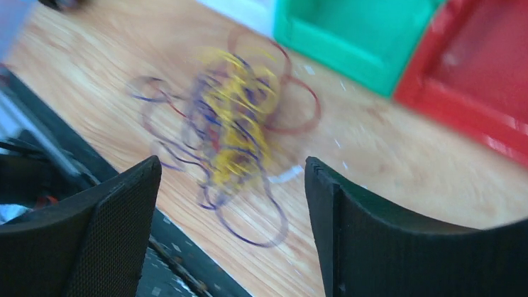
Operator: To group a napkin with the green plastic bin seen at (360, 1), which side of the photo, left or right, should it be placed on?
Robot: right
Operator: If the camera were level and pointing due north, would the green plastic bin seen at (360, 1) be toward the east or west?
Robot: east
